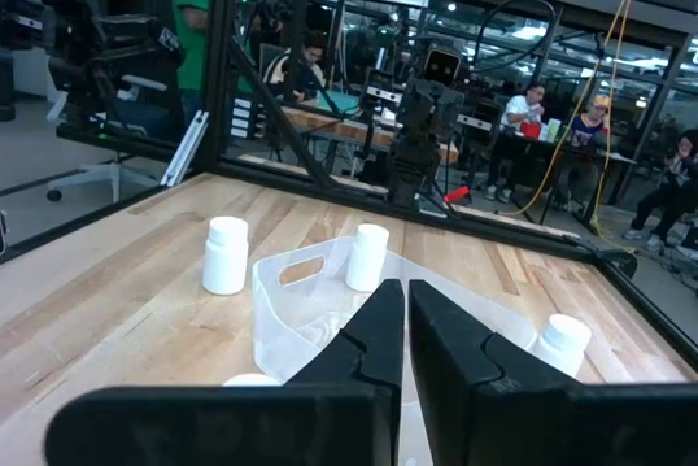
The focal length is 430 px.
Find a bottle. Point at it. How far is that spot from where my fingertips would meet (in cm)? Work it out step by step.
Where the fingertips would meet: at (414, 302), depth ≈ 10.9 cm
Bottle: at (227, 244), depth ≈ 40.8 cm
Ahead = object depth - fingertip depth = 40.8 - 10.9 = 29.9 cm
Right of the fingertips ≈ -15.0 cm
Down from the fingertips ≈ -0.5 cm
Distance = √(ahead² + right² + down²) = √(29.9² + (-15.0)² + (-0.5)²) = 33.5 cm
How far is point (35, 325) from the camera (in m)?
0.332
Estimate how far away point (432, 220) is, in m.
0.768
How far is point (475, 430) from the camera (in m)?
0.061
